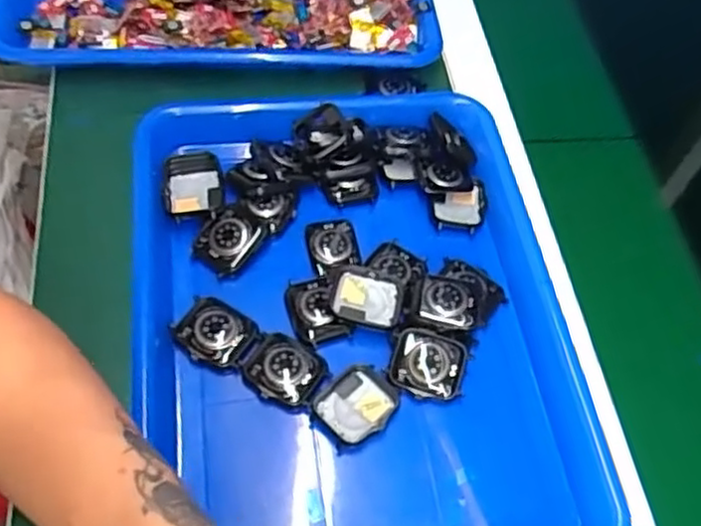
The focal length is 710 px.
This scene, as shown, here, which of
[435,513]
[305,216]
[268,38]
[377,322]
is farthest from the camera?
[268,38]

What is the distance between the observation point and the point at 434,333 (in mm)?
414

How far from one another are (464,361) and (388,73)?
0.786ft

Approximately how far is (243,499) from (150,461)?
102mm

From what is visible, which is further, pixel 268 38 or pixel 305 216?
pixel 268 38

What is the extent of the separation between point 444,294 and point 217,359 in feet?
0.458

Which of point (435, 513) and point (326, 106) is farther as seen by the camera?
point (326, 106)

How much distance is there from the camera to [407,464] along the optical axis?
390mm

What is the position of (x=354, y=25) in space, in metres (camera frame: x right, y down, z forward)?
(0.003, -0.183, 0.549)

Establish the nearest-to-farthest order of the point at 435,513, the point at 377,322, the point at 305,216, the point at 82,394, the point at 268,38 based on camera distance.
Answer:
1. the point at 82,394
2. the point at 435,513
3. the point at 377,322
4. the point at 305,216
5. the point at 268,38

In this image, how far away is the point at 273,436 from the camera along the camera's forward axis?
0.393 m

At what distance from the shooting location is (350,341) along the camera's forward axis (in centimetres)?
42.5

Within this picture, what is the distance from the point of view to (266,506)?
1.219ft

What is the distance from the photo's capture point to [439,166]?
0.483m

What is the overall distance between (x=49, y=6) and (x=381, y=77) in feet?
0.837

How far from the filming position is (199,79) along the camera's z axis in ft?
1.779

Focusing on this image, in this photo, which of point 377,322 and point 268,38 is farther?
point 268,38

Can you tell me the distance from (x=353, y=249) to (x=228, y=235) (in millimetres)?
80

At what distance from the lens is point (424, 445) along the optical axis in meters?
0.396

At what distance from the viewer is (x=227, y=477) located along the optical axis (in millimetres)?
383

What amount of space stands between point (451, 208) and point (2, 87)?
123.1 centimetres

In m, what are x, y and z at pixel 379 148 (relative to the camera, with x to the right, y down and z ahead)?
(0.020, -0.078, 0.484)

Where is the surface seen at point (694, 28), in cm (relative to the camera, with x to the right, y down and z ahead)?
(38.0, -25.9, 77.7)
